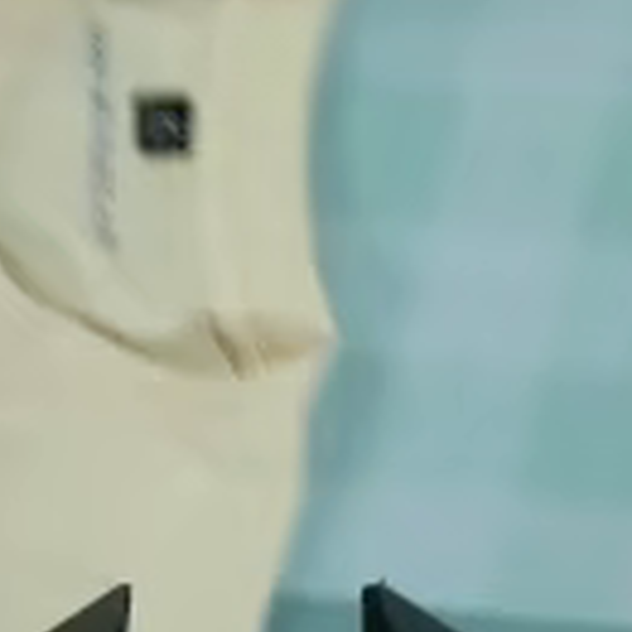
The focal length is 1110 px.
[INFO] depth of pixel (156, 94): 31.1 centimeters
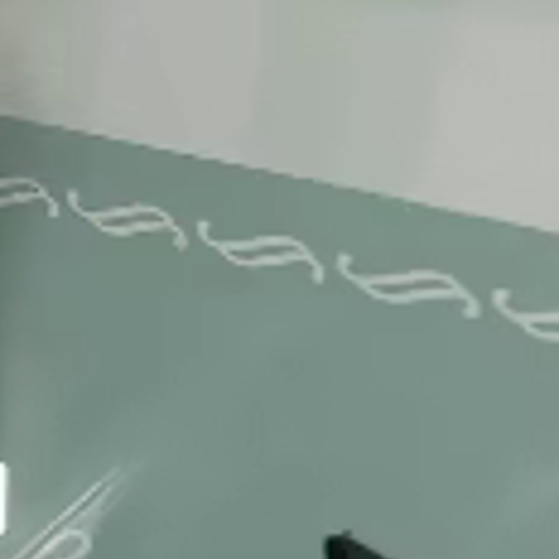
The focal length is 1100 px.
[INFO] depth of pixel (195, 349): 28.6 centimeters
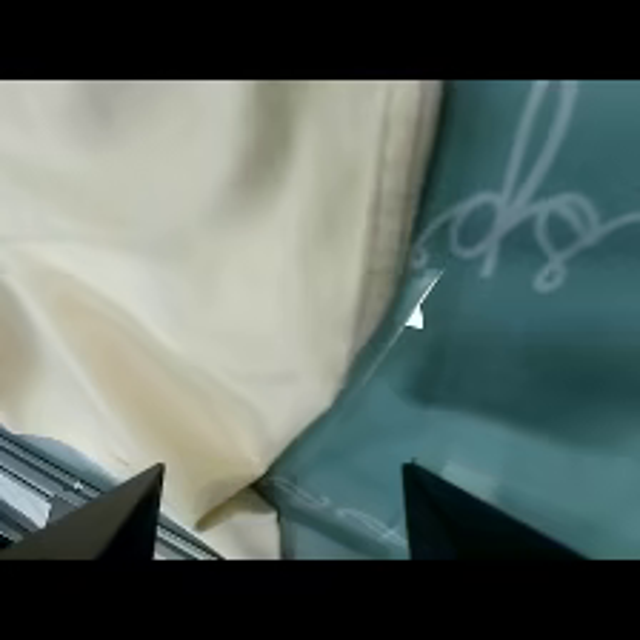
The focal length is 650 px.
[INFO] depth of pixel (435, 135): 13.0 centimeters
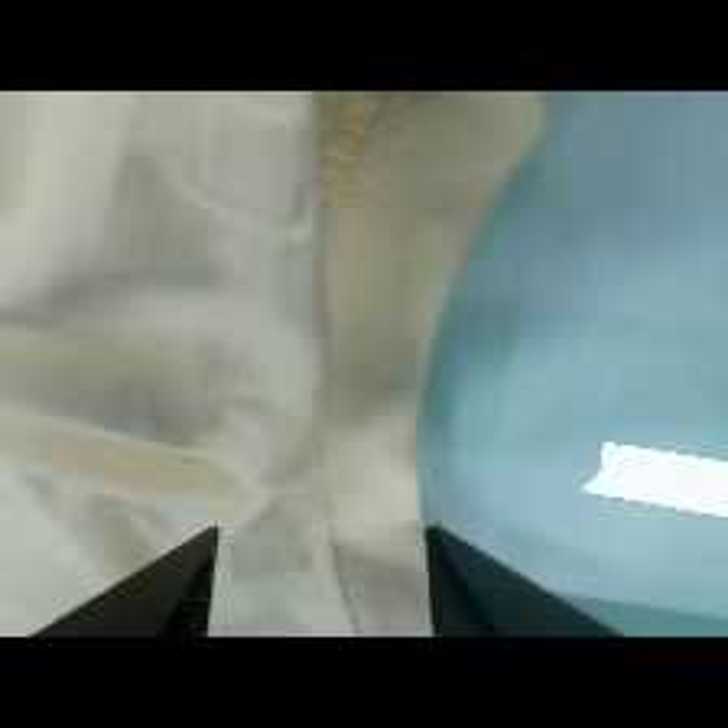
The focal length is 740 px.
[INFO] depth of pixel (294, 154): 14.6 centimeters
